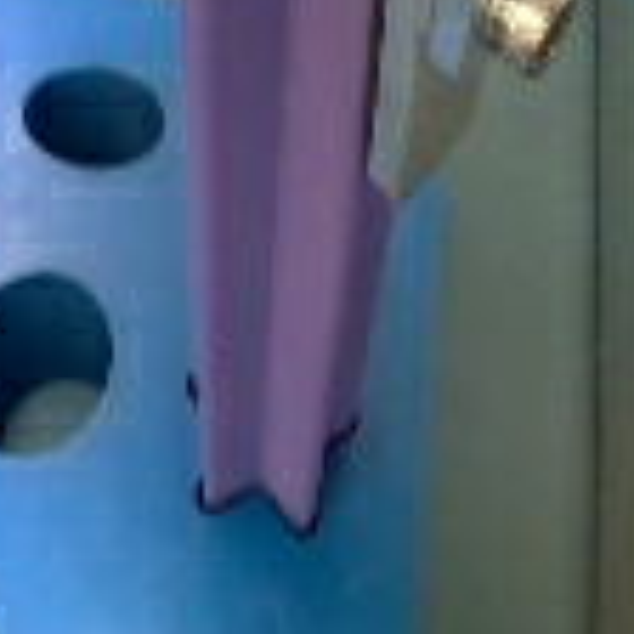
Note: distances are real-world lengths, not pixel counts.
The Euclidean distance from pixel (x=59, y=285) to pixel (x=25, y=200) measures 2.4cm.
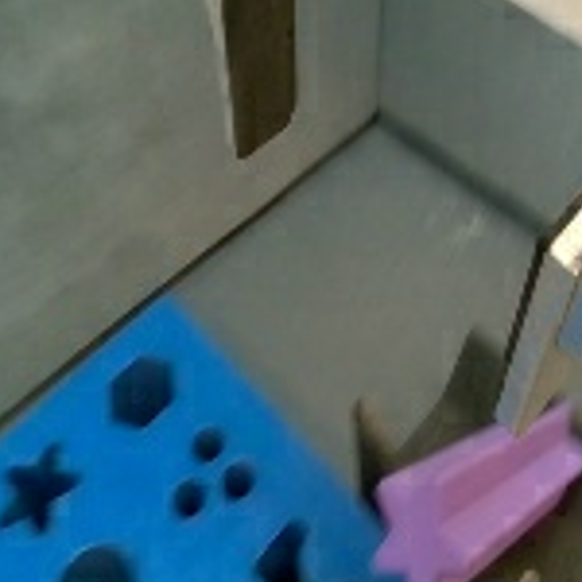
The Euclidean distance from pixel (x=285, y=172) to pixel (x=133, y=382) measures 20.3cm.
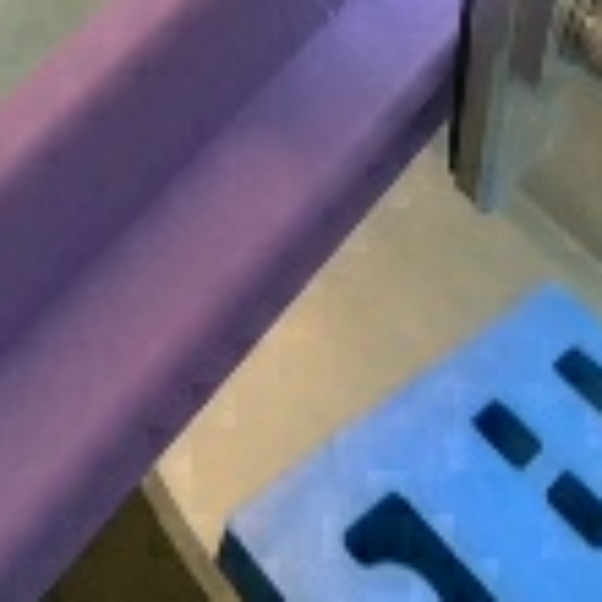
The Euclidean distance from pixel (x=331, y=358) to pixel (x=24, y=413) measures 29.8cm.
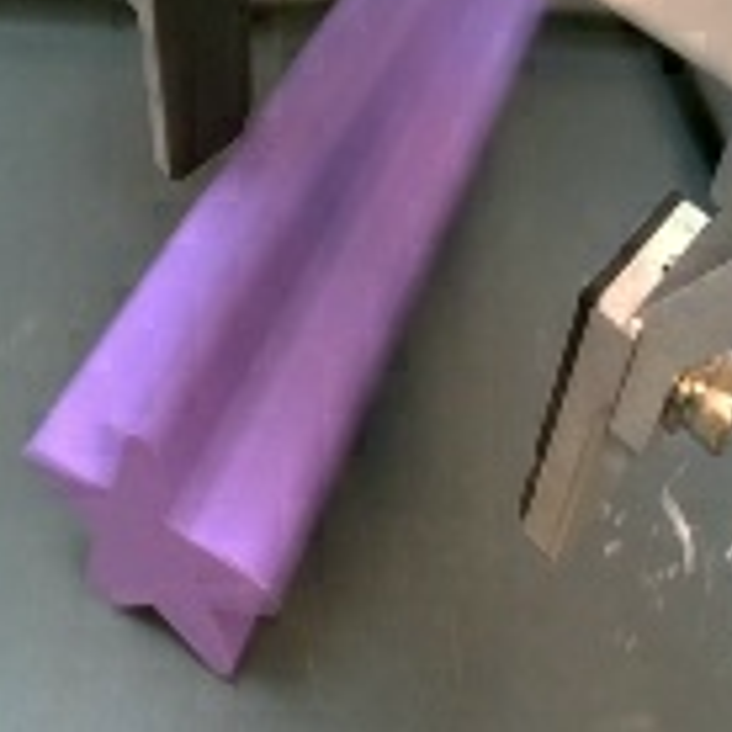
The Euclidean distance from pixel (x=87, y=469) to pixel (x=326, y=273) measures 5.1cm.
